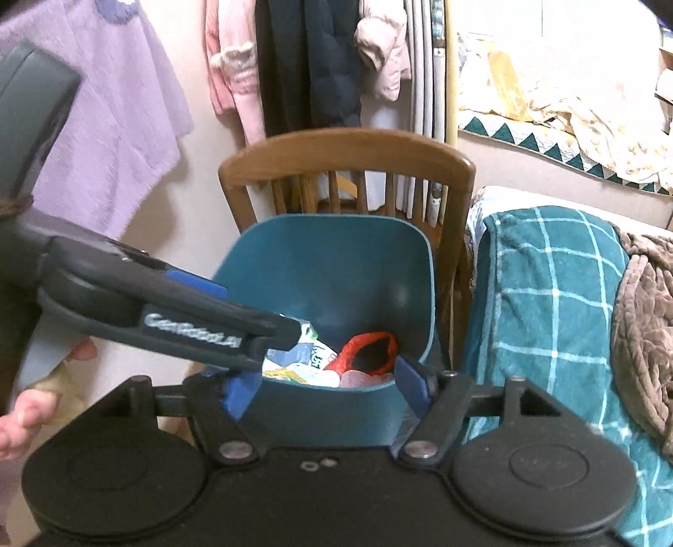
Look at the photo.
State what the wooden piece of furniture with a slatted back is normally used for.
Sitting on
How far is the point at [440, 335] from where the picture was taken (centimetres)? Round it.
58
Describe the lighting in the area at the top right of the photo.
Very bright and overexposed
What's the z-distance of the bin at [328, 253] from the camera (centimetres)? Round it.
41
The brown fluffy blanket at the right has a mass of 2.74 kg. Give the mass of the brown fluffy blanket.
2.74 kg
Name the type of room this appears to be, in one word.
Bedroom
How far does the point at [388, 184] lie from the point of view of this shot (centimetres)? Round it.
54
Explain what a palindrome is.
A palindrome is a word or phrase that reads the same forwards and backwards.
